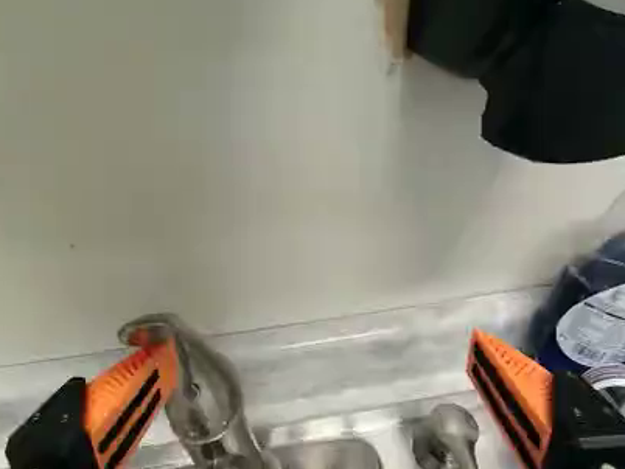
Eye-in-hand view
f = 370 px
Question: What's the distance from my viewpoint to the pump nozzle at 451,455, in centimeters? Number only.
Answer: 30.3

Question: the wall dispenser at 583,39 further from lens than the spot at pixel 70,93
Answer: no

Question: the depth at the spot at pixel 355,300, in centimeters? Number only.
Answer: 36.0

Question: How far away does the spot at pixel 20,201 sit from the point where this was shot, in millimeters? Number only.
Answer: 236

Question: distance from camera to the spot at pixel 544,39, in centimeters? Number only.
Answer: 14.0

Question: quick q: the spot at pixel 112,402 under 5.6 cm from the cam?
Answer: no

